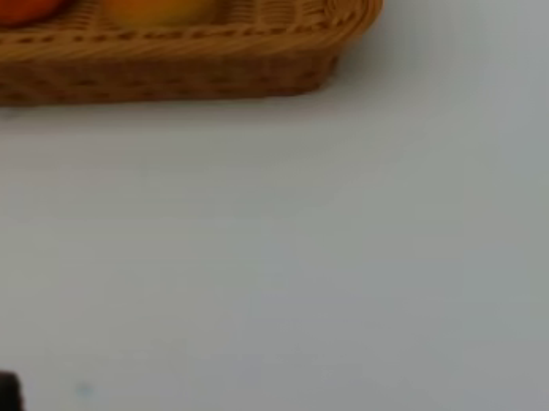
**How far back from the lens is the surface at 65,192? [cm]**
It's 49.5 cm away.

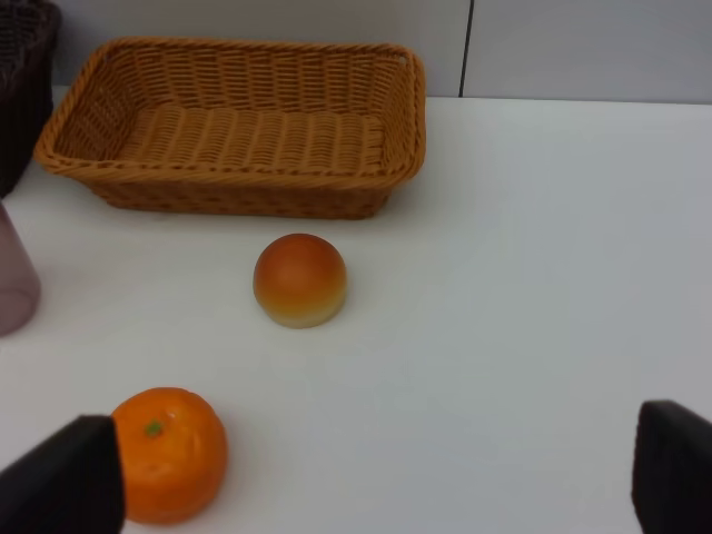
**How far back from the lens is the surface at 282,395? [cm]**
It's 42.0 cm away.

